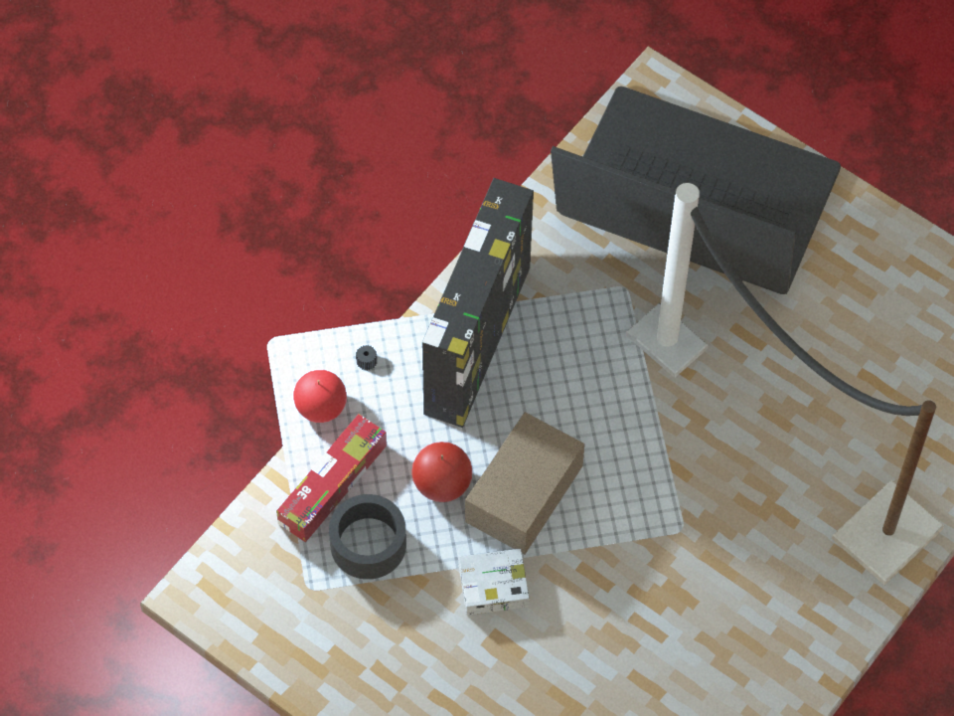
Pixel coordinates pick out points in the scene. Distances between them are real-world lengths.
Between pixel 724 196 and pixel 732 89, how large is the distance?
2.901 feet

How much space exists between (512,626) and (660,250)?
0.609 metres

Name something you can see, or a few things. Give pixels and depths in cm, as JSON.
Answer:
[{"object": "gear", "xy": [366, 357], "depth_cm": 363.7}]

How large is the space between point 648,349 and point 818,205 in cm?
34.2

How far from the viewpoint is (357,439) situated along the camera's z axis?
3.555m

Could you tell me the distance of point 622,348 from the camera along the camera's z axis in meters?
3.672

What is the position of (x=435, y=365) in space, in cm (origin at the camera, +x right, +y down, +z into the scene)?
(-5.4, 1.0, 348.5)

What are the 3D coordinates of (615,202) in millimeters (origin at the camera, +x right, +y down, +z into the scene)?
(189, -212, 3647)

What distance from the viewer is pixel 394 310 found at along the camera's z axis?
173.53 inches

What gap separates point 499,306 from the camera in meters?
3.585

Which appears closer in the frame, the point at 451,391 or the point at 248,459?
the point at 451,391

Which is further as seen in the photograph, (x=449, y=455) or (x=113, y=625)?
(x=113, y=625)

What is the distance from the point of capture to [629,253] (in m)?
3.747

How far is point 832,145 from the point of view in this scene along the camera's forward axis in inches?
180.02

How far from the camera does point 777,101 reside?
4.616 metres

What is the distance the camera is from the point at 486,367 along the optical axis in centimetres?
363.9

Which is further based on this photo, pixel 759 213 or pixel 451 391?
pixel 759 213

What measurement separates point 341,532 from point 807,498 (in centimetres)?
62.2
